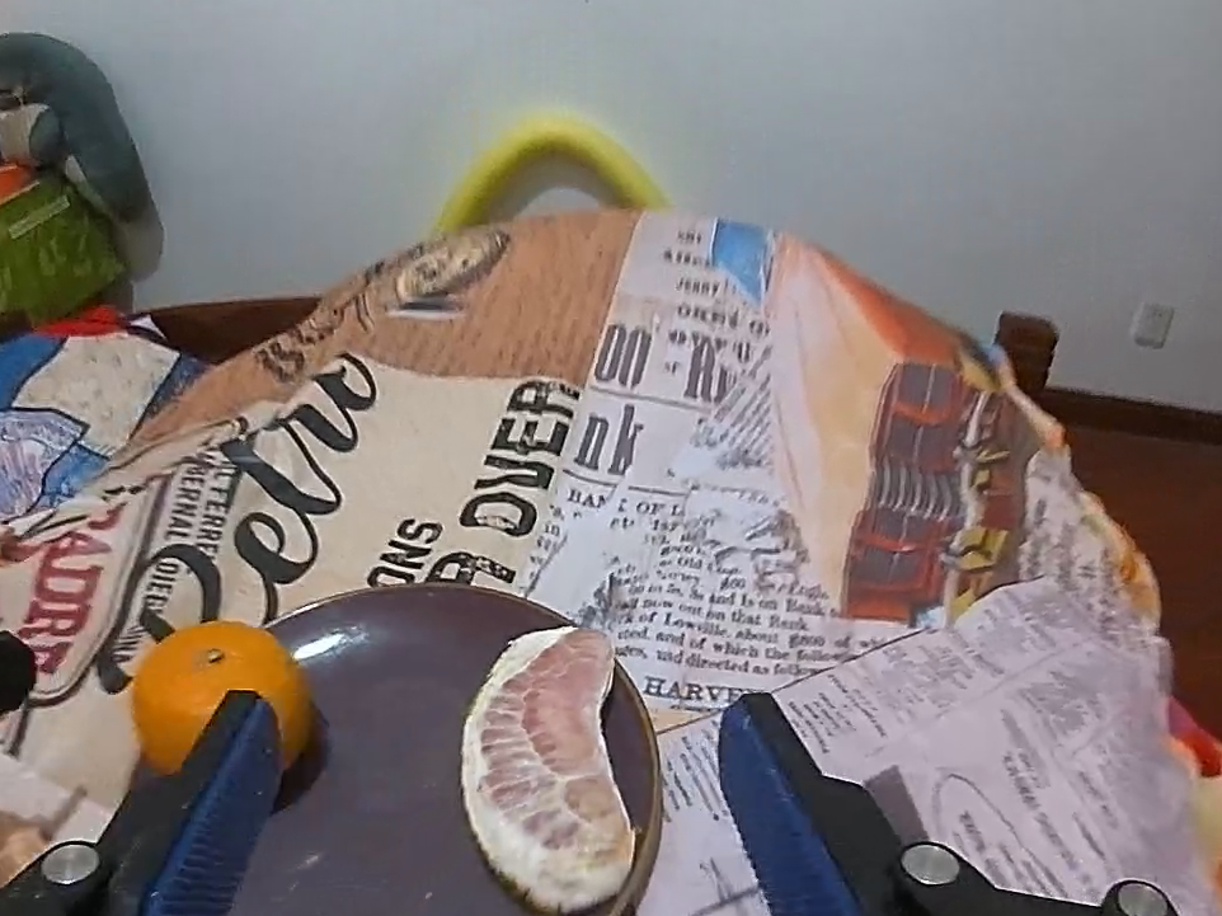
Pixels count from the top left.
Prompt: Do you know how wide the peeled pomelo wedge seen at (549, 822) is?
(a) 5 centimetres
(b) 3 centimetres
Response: a

